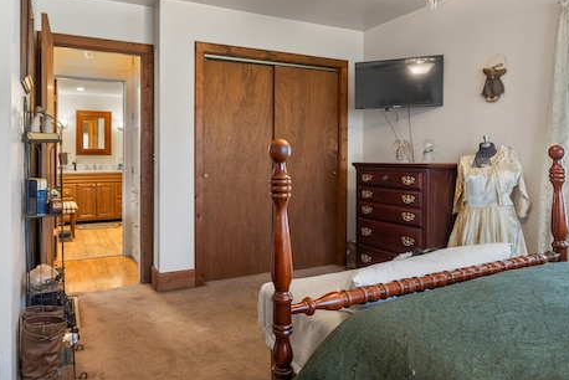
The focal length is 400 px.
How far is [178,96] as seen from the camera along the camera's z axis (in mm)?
3482

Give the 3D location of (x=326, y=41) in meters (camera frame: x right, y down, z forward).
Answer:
(0.42, -1.55, 4.27)

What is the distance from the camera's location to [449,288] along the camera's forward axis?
129 centimetres

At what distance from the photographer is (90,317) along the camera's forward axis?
2820 millimetres

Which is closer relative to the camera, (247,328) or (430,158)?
(247,328)

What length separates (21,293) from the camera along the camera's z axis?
1931 mm

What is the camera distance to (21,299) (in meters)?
1.93

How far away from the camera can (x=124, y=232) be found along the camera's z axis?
15.8 feet

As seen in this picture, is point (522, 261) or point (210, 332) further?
point (210, 332)

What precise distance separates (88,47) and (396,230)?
2985 mm

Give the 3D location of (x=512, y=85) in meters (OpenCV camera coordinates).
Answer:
(1.68, -0.78, 3.18)

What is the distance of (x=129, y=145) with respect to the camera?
15.1ft

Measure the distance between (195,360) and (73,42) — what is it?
106 inches

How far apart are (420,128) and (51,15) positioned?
338 centimetres

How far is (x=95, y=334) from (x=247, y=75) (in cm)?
261

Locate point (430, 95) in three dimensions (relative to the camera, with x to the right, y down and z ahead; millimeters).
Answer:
(1254, -828, 3656)

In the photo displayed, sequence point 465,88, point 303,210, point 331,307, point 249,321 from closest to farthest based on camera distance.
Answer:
point 331,307 < point 249,321 < point 465,88 < point 303,210

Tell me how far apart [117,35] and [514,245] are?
11.6ft

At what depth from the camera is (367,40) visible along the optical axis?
446 centimetres

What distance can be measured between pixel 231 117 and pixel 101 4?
4.84 feet

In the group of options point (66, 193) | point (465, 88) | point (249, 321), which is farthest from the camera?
point (66, 193)

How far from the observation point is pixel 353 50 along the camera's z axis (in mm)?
4461

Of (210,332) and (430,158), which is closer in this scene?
(210,332)
